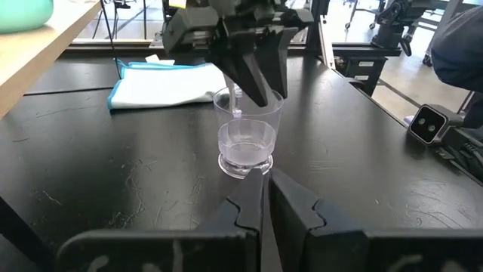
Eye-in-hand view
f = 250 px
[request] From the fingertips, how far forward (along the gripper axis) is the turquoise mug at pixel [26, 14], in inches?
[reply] 4.7 inches
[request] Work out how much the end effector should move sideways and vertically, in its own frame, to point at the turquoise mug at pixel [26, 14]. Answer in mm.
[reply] Left by 184 millimetres, up by 82 millimetres
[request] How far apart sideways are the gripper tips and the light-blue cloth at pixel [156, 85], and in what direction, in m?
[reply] Left by 0.170 metres
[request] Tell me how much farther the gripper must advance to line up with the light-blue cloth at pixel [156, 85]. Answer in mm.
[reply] 356 millimetres
